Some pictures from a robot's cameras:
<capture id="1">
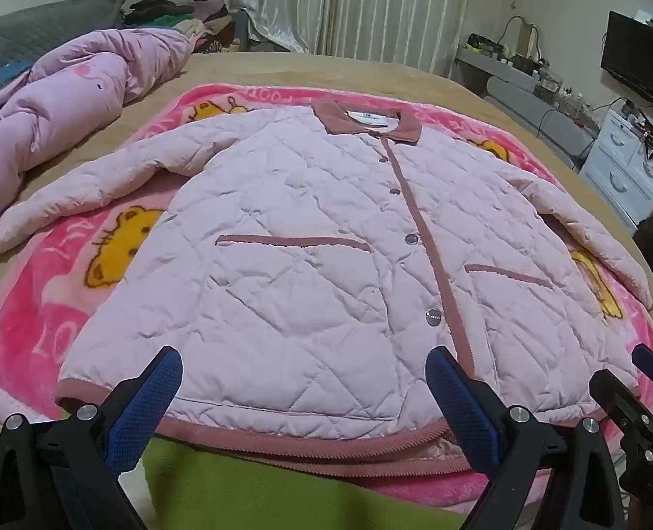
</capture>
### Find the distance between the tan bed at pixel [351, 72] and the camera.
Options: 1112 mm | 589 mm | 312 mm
1112 mm

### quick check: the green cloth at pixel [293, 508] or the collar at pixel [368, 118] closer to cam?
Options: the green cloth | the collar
the green cloth

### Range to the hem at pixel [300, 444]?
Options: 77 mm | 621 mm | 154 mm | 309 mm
154 mm

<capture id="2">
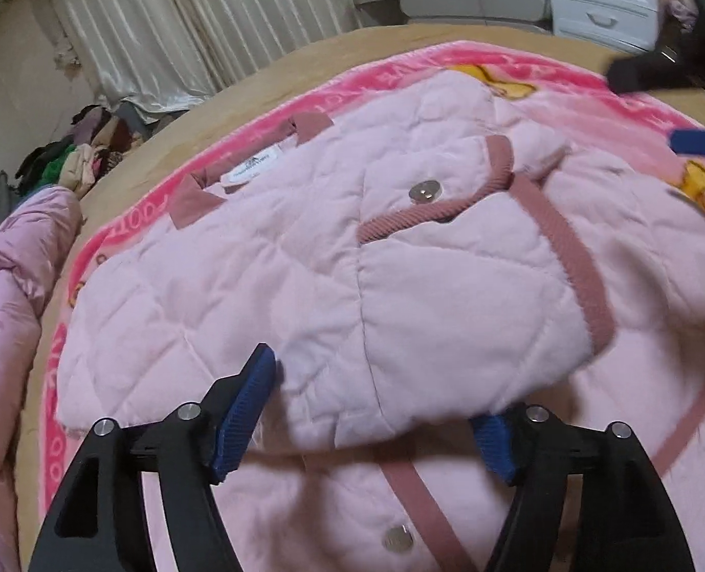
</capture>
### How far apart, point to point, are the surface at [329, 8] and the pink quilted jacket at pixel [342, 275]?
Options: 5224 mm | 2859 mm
2859 mm

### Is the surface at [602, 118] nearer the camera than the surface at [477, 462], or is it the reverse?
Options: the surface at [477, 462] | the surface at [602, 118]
the surface at [477, 462]

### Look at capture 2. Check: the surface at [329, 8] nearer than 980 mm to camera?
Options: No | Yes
No

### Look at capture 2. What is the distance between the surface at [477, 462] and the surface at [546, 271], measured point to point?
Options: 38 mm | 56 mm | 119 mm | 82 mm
82 mm

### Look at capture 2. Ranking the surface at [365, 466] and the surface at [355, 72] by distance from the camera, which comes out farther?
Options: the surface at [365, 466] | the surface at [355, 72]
the surface at [355, 72]

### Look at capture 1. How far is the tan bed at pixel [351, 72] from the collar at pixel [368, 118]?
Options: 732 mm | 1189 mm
732 mm

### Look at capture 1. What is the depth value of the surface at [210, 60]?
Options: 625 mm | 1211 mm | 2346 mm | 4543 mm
1211 mm

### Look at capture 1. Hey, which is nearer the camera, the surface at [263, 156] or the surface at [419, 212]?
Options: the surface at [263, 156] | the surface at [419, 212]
the surface at [419, 212]

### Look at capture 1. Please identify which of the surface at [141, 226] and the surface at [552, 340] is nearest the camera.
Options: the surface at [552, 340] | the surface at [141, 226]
the surface at [552, 340]

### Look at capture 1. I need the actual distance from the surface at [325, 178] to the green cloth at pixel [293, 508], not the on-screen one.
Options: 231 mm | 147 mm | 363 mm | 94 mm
363 mm

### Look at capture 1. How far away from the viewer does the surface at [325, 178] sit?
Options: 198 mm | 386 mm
386 mm

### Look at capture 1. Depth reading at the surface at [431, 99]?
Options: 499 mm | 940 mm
940 mm

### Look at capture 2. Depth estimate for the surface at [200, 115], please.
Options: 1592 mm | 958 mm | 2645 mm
958 mm

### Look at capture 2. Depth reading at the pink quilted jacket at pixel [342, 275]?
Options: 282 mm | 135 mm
135 mm

